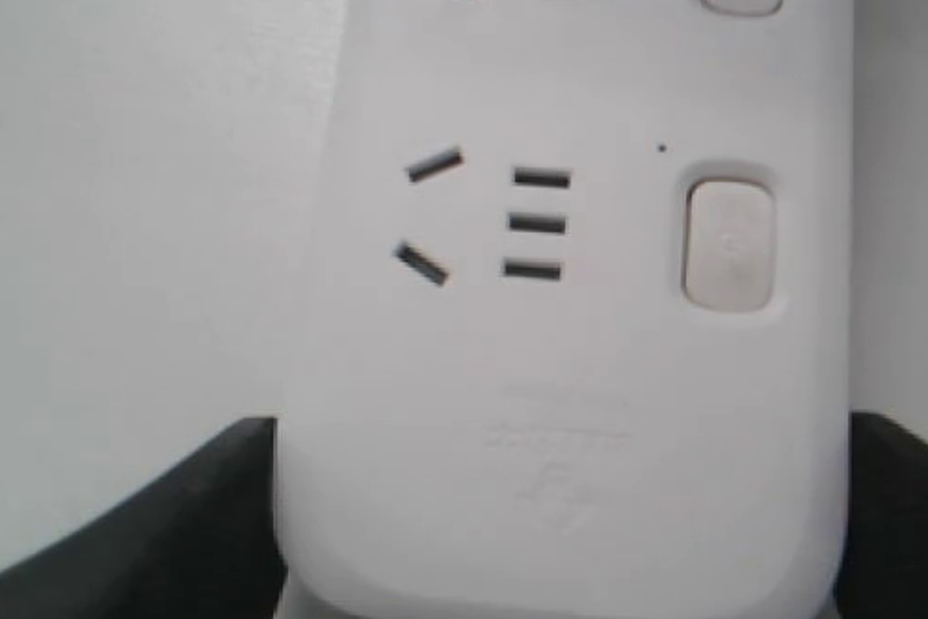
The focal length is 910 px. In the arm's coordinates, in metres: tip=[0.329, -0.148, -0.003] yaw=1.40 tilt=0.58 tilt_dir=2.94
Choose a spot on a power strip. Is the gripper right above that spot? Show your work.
Power strip: pixel (566, 426)
Going straight down, the gripper lands at: (565, 518)
Gap right in the image ≈ 0.000 m
Gap up in the image ≈ 0.011 m
Image right, in the arm's axes = (cos(yaw), sin(yaw)) = (cos(1.40), sin(1.40)) = (0.170, 0.985)
Image up, in the arm's axes = (-sin(yaw), cos(yaw)) = (-0.985, 0.170)
Move = gap right × image right + gap up × image up = 0.000 × (0.170, 0.985) + 0.011 × (-0.985, 0.170) = (-0.011, 0.002) m
Target = tip + move = (0.329, -0.148) + (-0.011, 0.002) = (0.318, -0.146) m
Distance to move = √((-0.011)² + 0.002²) = 0.011 m
Lined up (within 0.02 m)? 0.011 < 0.02, so yes
